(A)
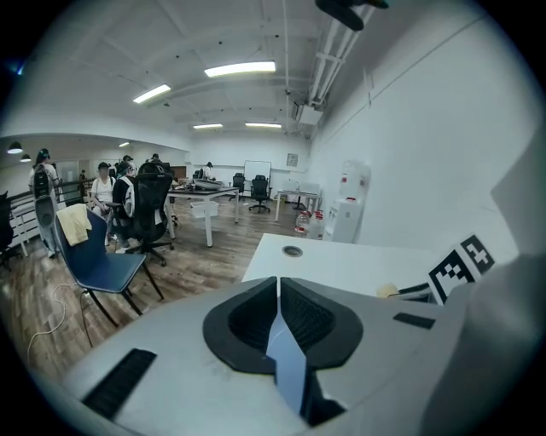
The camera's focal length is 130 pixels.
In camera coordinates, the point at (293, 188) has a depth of 2.89 m.
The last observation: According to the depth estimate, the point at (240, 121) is 4.41 m from the camera.
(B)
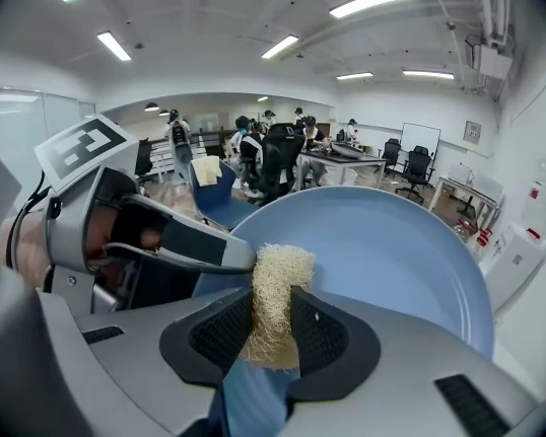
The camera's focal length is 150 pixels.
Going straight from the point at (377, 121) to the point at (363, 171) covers 2.24 m.
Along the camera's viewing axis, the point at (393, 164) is 3.84 m out.
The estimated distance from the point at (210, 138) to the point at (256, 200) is 3.89 m.
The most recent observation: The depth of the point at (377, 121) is 4.16 m.
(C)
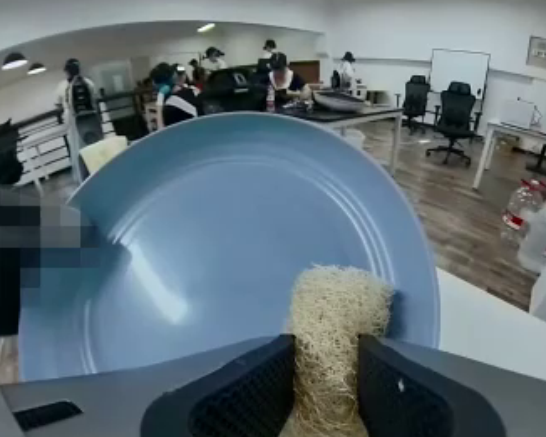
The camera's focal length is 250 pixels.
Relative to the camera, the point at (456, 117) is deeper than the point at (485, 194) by 0.78 m.
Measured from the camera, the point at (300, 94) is 2.02 m away.
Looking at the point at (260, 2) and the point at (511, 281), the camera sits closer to the point at (511, 281).
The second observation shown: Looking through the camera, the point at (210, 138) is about 4.62 m away.
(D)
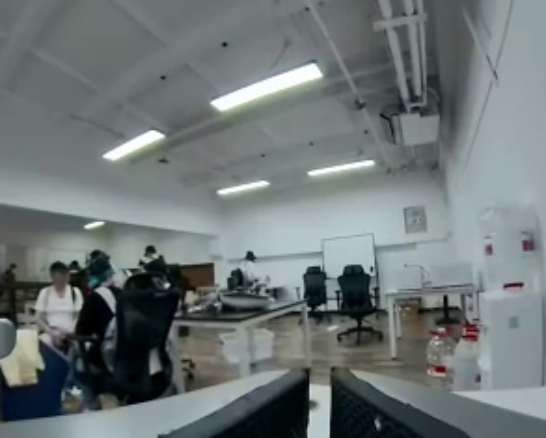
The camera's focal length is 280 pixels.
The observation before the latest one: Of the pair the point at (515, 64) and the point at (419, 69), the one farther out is the point at (419, 69).
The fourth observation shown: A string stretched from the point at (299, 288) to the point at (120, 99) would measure 4.39 m.
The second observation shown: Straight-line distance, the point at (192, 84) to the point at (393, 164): 6.19 m.
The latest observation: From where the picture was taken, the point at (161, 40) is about 2.99 m away.
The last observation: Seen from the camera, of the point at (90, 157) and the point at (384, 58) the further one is the point at (90, 157).
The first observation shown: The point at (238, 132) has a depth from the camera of 5.05 m.
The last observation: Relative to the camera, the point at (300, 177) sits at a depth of 5.32 m.
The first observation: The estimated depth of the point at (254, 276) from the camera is 0.28 m.
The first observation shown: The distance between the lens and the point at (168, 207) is 1.58 m.
